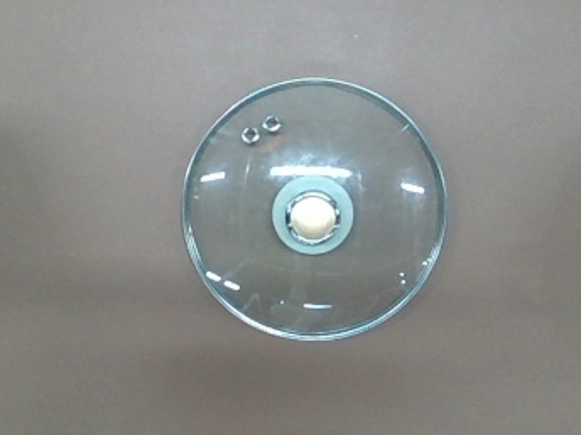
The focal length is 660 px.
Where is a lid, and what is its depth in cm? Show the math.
Location: (316, 187)
Endpoints: (183, 209), (445, 209)
Apparent size = 445 − 183 = 262 px
Physical size ≈ 23.9 cm
Distance = focal length × physical size / apparent size = 660 × 23.9 / 262 = 60.2 cm
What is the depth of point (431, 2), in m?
0.577
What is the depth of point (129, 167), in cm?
60.2
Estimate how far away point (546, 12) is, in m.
0.574
